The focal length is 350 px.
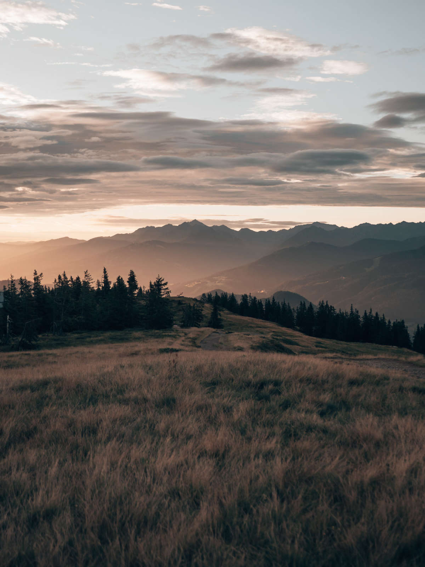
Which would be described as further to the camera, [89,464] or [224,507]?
[89,464]

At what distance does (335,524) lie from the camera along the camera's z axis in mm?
3584

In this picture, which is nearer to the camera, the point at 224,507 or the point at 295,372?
the point at 224,507

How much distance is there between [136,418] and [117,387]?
2485 mm

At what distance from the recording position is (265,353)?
20141 millimetres

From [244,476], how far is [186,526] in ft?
3.89

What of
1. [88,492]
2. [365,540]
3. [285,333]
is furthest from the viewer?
[285,333]

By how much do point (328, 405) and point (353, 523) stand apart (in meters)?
4.43

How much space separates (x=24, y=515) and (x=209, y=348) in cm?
3133

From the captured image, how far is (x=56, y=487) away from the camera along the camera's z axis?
4109mm

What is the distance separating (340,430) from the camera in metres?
6.05

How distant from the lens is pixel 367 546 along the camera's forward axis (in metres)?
3.25

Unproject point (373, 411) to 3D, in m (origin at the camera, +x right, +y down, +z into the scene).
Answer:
(3.41, 2.71, 7.48)

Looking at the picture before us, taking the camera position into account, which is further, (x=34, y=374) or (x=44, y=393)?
(x=34, y=374)

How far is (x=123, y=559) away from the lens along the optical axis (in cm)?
307

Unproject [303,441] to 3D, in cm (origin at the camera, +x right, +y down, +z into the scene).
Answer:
(142, 244, 548)

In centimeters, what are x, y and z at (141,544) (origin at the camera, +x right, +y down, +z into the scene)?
(-63, 233, 315)

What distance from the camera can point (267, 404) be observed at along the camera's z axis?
7.51 meters

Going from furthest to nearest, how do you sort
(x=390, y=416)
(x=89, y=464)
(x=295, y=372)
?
(x=295, y=372) > (x=390, y=416) > (x=89, y=464)

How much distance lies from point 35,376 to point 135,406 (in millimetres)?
5456

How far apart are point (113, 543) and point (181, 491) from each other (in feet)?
3.41

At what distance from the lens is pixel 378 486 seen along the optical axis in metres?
4.19

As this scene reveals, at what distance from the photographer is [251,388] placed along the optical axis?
9055mm
